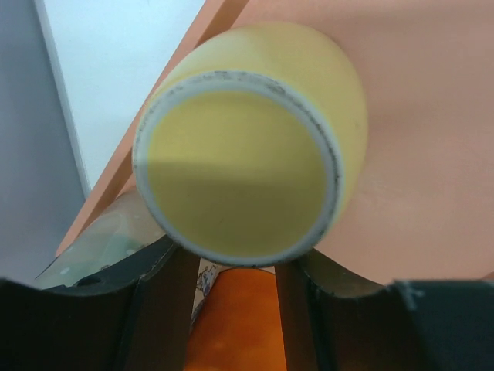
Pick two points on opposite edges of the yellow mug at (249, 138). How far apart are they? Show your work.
True size ≈ 5.9 cm
Edges: (156, 92), (352, 190)
Size in pixels = √((352 − 156)² + (190 − 92)²) = 219 px
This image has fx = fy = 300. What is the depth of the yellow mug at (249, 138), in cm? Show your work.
Distance = focal length × true size / size in pixels = 300 × 5.9 / 219 = 8.1 cm
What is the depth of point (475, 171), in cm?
16.2
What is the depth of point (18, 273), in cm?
24.6
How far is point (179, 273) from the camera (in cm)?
10.5
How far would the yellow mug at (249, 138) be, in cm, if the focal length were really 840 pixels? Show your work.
Distance = focal length × true size / size in pixels = 840 × 5.9 / 219 = 22.6 cm
